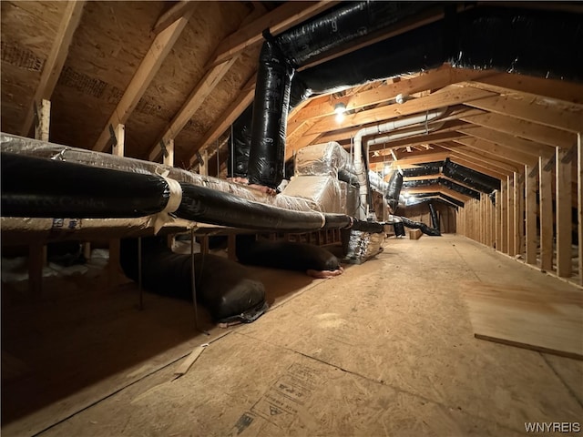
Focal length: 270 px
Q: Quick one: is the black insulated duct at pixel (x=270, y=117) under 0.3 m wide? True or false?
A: true
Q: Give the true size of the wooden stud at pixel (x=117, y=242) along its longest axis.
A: 1.24 m
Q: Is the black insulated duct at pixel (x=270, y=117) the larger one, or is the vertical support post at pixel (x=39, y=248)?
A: the vertical support post
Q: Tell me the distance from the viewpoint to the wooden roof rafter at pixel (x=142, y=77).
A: 1.96 m
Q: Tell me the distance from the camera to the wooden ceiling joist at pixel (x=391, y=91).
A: 2.58 m
